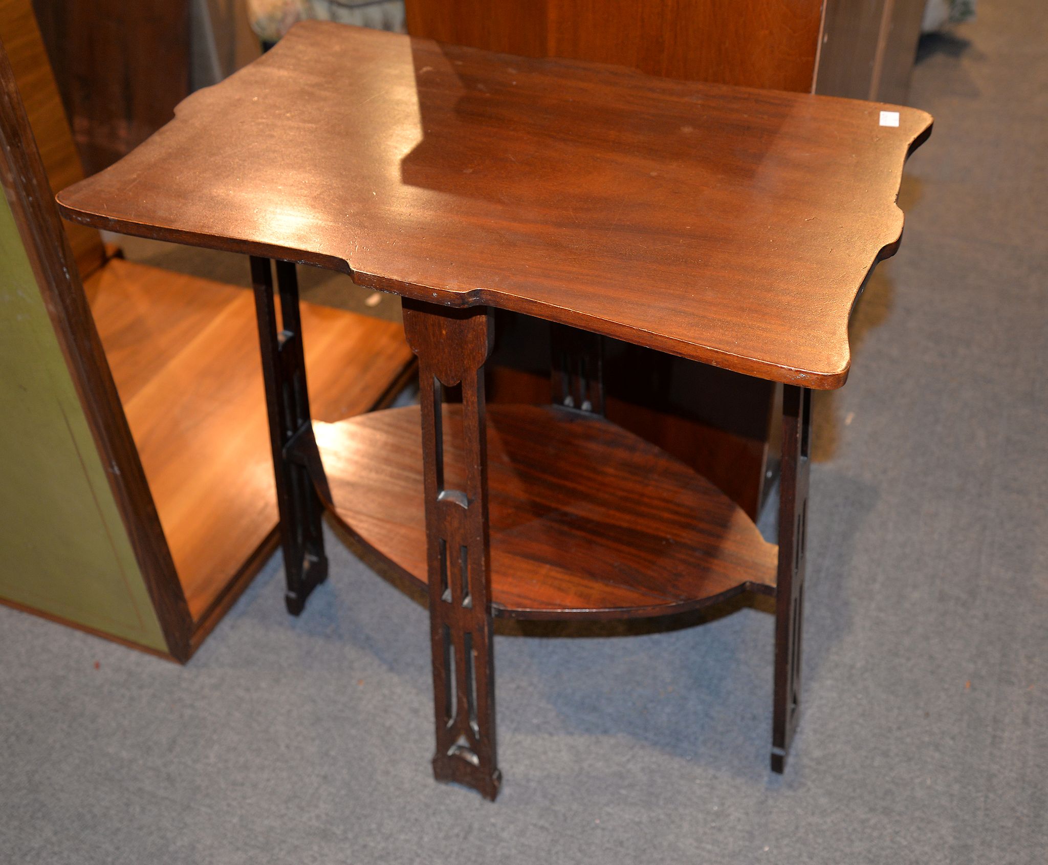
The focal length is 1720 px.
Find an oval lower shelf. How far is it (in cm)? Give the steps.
Position in the image: (552, 512)
Edges: (323, 458), (776, 565)
Apparent size = √((776 - 323)² + (565 - 458)²) = 465 px
Actual size ≈ 52.4 cm
Distance = focal length · actual size / apparent size = 1720 · 52.4 / 465 = 193.8 cm
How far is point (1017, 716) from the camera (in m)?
2.040
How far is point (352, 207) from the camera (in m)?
1.606
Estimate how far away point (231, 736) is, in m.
2.056
